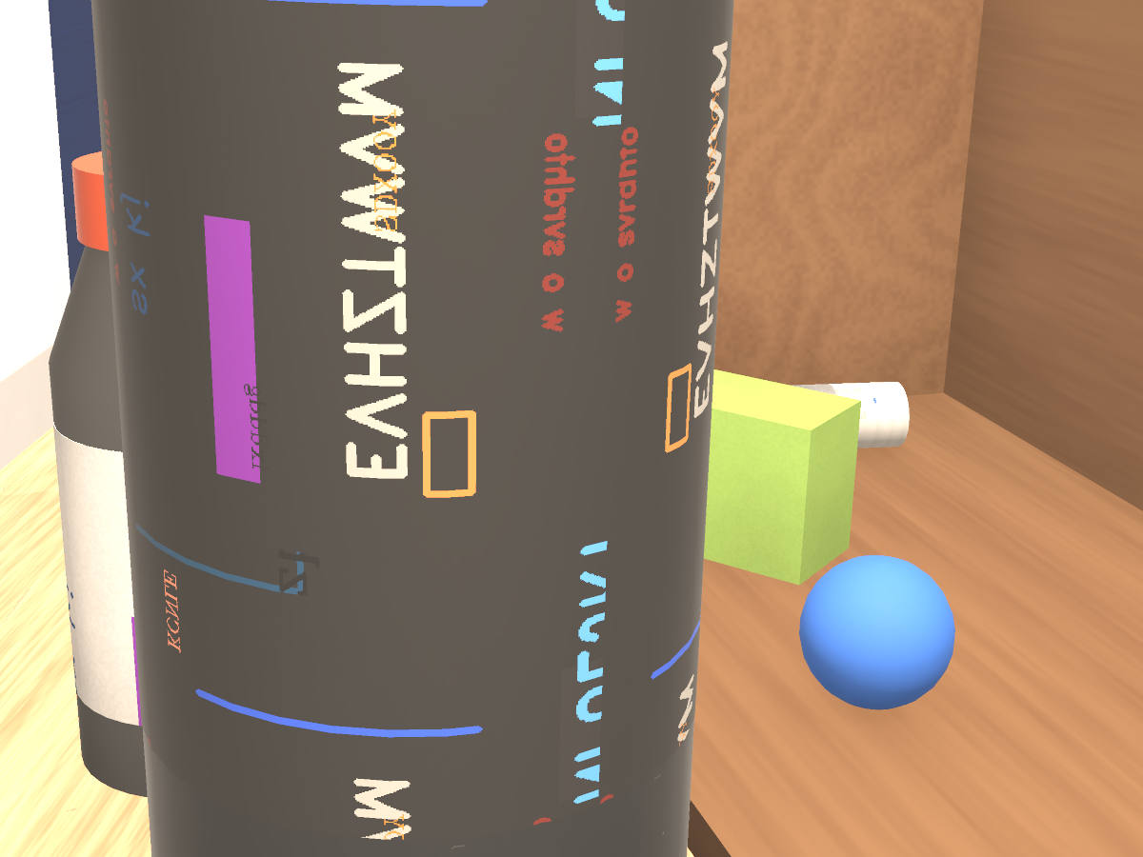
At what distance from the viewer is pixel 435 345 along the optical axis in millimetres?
204

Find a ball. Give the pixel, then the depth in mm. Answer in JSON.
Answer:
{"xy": [876, 632], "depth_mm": 311}

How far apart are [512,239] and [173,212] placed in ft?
0.142

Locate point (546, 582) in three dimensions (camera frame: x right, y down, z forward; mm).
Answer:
(-3, 20, 220)

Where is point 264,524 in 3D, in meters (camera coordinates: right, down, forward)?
(-0.040, 0.012, 0.215)

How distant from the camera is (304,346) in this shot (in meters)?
0.205

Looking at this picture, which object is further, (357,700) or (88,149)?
(88,149)

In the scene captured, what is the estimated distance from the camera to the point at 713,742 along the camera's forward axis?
31.4 centimetres

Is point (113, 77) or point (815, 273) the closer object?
point (113, 77)

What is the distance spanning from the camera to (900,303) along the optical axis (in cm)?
50.4

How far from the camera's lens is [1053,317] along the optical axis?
0.460 meters

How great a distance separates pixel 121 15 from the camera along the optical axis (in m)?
0.207

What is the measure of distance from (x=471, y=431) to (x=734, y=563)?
0.190 meters

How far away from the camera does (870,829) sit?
287 mm

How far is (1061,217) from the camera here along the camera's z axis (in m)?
0.453

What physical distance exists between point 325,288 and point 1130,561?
0.260 metres

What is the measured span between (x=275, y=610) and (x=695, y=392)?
2.55 inches

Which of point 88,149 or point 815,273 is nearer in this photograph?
point 815,273
